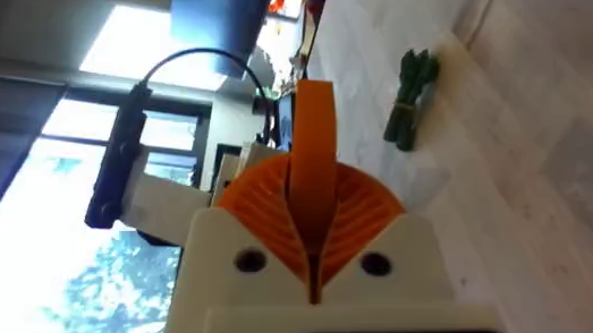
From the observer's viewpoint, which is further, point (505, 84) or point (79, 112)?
point (79, 112)

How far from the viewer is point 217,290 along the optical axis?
108mm

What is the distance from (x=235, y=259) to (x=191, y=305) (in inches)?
0.69

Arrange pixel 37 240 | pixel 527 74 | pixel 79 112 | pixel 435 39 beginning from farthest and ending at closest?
1. pixel 79 112
2. pixel 37 240
3. pixel 435 39
4. pixel 527 74

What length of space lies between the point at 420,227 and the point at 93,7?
11.692 feet

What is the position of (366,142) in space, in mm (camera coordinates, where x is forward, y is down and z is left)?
(561, -33, -95)

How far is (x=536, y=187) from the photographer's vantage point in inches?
10.34

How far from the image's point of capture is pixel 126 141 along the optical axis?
0.439 meters

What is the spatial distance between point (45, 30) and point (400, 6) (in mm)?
3365

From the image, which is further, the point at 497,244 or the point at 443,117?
the point at 443,117

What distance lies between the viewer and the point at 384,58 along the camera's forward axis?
1.769 feet

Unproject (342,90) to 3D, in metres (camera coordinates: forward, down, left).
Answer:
(0.702, -0.131, -0.079)

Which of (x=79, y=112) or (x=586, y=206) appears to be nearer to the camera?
(x=586, y=206)

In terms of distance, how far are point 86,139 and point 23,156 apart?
16.18 inches

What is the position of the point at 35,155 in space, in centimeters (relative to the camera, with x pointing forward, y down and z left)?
(273.3, -7.2, 171.0)

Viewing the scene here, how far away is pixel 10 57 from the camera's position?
122.90 inches

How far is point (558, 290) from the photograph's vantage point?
0.782ft

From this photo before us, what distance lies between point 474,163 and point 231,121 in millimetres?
2873

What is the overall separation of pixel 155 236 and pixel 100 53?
3241 millimetres

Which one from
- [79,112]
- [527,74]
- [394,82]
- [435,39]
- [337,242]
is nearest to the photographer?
[337,242]

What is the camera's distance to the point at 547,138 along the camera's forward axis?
10.17 inches

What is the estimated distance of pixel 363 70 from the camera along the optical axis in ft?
2.020

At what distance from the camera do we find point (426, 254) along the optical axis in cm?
12.2
